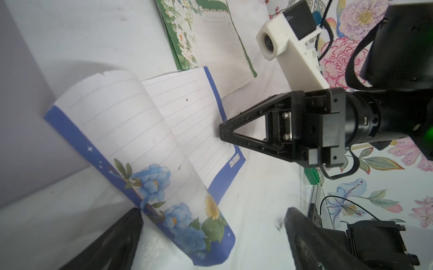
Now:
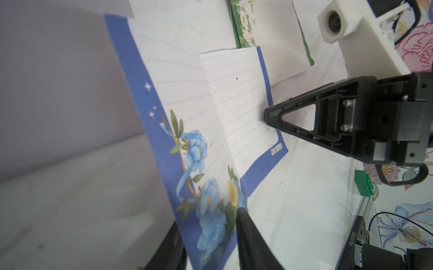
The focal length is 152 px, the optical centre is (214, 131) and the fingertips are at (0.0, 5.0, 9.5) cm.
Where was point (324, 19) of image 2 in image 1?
[261, 39]
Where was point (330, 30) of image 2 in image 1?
[267, 48]
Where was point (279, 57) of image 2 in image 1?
[224, 72]
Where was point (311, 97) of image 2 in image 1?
[256, 112]
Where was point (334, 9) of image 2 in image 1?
[265, 32]
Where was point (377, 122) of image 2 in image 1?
[309, 131]
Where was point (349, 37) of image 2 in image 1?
[282, 55]
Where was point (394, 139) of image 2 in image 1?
[321, 145]
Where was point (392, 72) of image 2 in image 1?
[316, 85]
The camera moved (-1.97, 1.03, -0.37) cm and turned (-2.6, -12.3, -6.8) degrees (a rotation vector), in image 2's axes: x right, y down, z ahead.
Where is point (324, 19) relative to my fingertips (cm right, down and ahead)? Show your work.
In image 1: (261, 39)
Lens distortion: small
With the camera's turn undone = (261, 39) rotated by (2.6, 12.3, 6.8) degrees = (315, 28)
Parallax in x = 315 - 324 = -9 px, too small to triangulate
Estimated depth ~ 14.1 cm
Right of the camera ~ 10.3 cm
Down from the camera ~ -9.8 cm
From the fingertips = (right, down, depth) - fingertips = (10.3, -9.8, 14.1) - (0.0, 5.0, 9.5) = (10.3, -14.8, 4.6) cm
Between the fingers? no
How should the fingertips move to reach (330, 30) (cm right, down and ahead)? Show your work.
In image 1: (267, 48)
Lens distortion: small
With the camera's turn undone = (267, 48) rotated by (2.6, 12.3, 6.8) degrees = (321, 38)
Parallax in x = 321 - 330 = -9 px, too small to triangulate
Estimated depth ~ 14.1 cm
Right of the camera ~ 10.8 cm
Down from the camera ~ -8.8 cm
From the fingertips = (right, down, depth) - fingertips = (10.8, -8.8, 14.1) - (0.0, 5.0, 9.5) = (10.8, -13.8, 4.6) cm
Between the fingers? no
